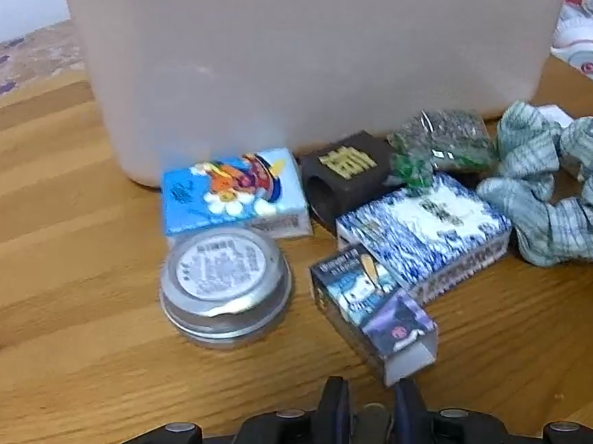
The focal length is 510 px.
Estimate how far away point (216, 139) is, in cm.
23.1
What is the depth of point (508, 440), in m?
0.089
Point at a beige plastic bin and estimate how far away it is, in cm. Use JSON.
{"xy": [298, 27], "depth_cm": 20.3}
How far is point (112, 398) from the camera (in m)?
0.172
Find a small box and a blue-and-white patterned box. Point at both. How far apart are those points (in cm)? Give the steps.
Small box: pixel (356, 291), depth ≈ 18.3 cm
Blue-and-white patterned box: pixel (435, 239), depth ≈ 20.4 cm
Difference across the image ≈ 3.7 cm
Depth difference = 20.4 − 18.3 = 2.1 cm
Straight-line distance = √(difference across the image² + depth difference²) = √(3.7² + 2.1²) = 4.3 cm
